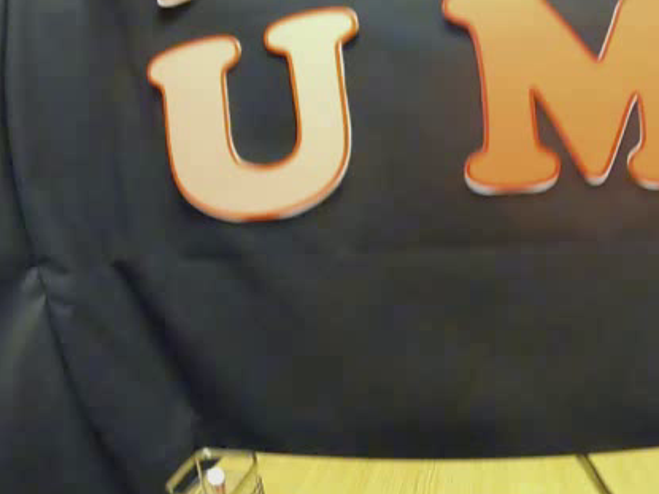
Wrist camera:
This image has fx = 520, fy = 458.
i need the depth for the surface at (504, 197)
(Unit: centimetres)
Approximately 60.2 cm.
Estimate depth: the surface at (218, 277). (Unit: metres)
Roughly 0.716 m.
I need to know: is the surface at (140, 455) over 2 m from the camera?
no
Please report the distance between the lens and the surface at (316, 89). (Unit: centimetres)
Depth: 63.1 cm.
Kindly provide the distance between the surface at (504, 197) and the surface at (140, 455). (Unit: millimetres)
It's about 768 mm.
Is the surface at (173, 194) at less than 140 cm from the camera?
yes
